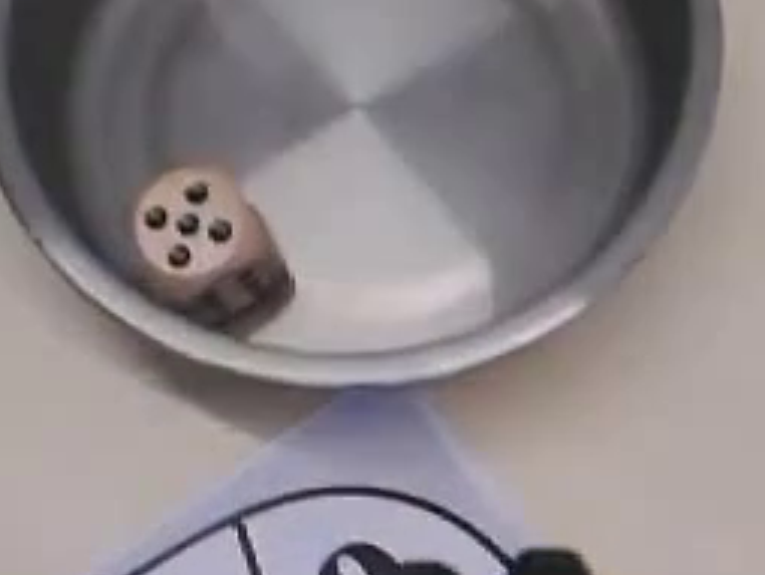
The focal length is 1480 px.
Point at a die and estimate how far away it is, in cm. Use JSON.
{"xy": [209, 257], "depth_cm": 34.9}
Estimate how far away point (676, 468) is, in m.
0.36
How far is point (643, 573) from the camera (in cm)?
35.3
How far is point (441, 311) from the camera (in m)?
0.37
